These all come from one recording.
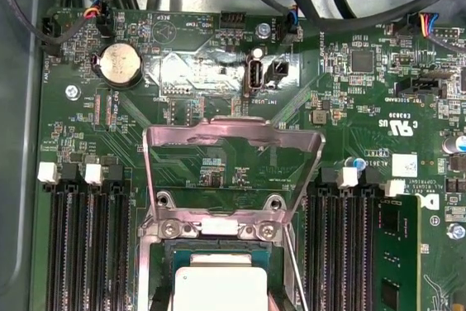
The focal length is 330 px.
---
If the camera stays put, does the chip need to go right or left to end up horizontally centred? left
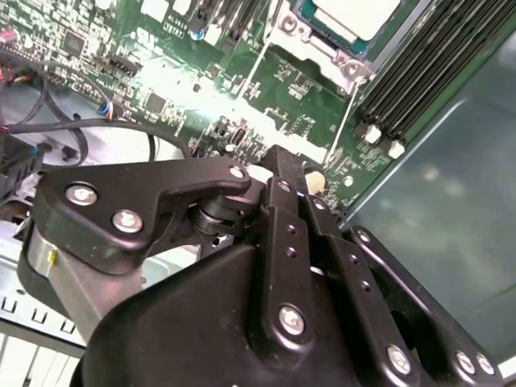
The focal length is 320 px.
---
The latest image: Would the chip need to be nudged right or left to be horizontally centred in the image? right
